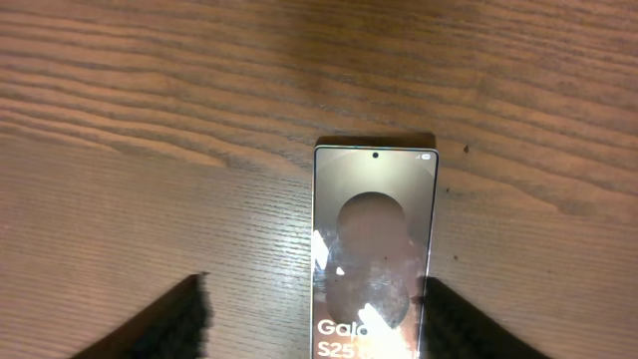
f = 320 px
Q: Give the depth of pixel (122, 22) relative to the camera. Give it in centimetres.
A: 20.2 centimetres
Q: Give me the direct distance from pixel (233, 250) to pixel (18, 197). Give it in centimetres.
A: 16.2 centimetres
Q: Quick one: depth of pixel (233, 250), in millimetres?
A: 232 millimetres
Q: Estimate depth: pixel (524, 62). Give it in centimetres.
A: 19.3 centimetres
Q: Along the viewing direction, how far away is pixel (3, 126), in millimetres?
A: 222 millimetres
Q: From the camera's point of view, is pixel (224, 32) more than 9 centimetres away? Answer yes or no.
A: Yes
